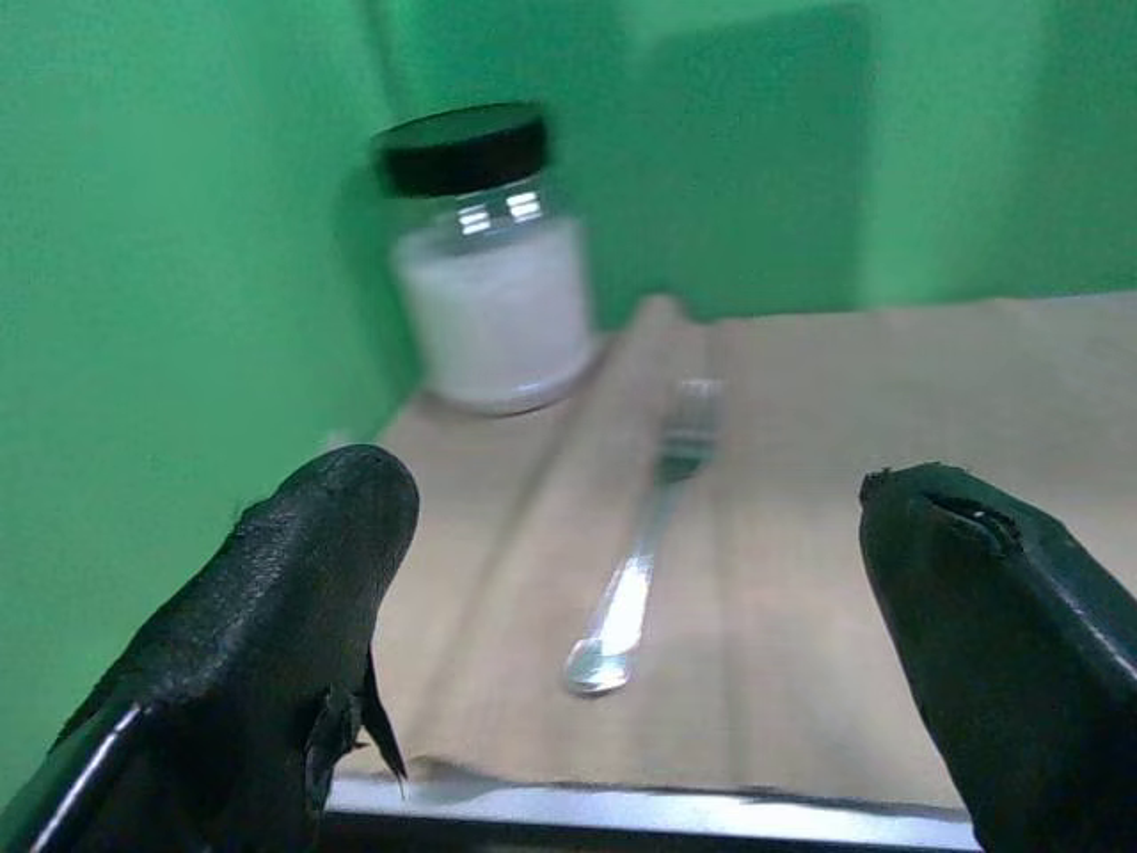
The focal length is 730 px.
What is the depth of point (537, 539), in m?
0.318
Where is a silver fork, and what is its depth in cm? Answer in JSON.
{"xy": [597, 667], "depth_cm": 26.3}
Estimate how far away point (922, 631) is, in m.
0.084
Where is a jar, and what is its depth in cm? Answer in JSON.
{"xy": [487, 256], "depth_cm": 36.6}
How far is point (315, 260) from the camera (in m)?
0.365
